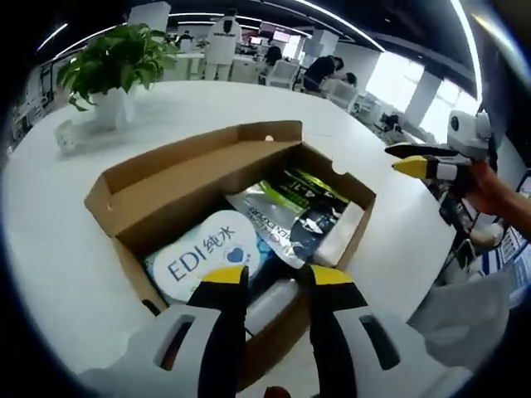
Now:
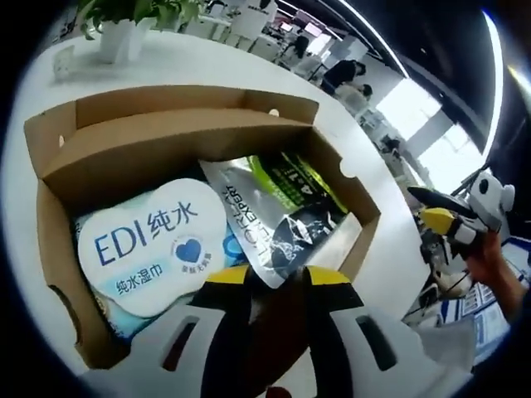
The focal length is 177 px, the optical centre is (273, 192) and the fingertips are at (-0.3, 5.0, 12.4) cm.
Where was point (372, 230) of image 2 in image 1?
[370, 210]
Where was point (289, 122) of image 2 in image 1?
[283, 145]
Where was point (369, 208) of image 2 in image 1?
[365, 194]
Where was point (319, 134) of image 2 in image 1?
[308, 147]
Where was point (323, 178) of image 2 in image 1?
[322, 181]
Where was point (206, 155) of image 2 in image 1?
[228, 190]
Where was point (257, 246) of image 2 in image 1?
[280, 243]
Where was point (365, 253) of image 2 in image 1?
[365, 230]
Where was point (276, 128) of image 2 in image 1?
[273, 155]
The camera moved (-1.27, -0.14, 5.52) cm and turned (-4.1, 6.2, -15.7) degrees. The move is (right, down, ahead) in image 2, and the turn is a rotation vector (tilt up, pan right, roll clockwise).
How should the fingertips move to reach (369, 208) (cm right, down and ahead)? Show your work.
In image 1: (365, 194)
Lens distortion: significant, but it mostly cancels in the depth
Corrected for the turn = (365, 194) rotated by (4.1, -6.2, 15.7) degrees = (340, 203)
Shift in x = 340 - 369 = -29 px
Pixels from centre = 340 - 273 = 67 px
Depth = (focal length * move right - pixels from centre * move ahead) / shift = (177 * (-1.27) - 67 * 5.52) / (-29) = (-224.79 - 369.84) / (-29) = -594.63 / (-29) = 20.5 cm
Right of the camera ≈ 12.6 cm
Down from the camera ≈ 2.1 cm
Offset = (right, down, depth) - fingertips = (12.6, 2.1, 20.5) - (-0.3, 5.0, 12.4) = (12.9, -2.9, 8.1) cm
Between the fingers? no
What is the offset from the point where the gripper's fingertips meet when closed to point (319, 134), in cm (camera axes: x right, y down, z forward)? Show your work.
In image 1: (308, 147)
Lens distortion: small
Corrected for the turn = (308, 147) rotated by (4.1, -6.2, 15.7) degrees = (302, 143)
Shift in x = 302 - 319 = -17 px
Pixels from centre = 302 - 273 = 29 px
Depth = (focal length * move right - pixels from centre * move ahead) / shift = (177 * (-1.27) - 29 * 5.52) / (-17) = (-224.79 - 160.08) / (-17) = -384.87 / (-17) = 22.6 cm
Right of the camera ≈ 6.3 cm
Down from the camera ≈ -7.8 cm
Offset = (right, down, depth) - fingertips = (6.3, -7.8, 22.6) - (-0.3, 5.0, 12.4) = (6.6, -12.8, 10.2) cm
Between the fingers? no
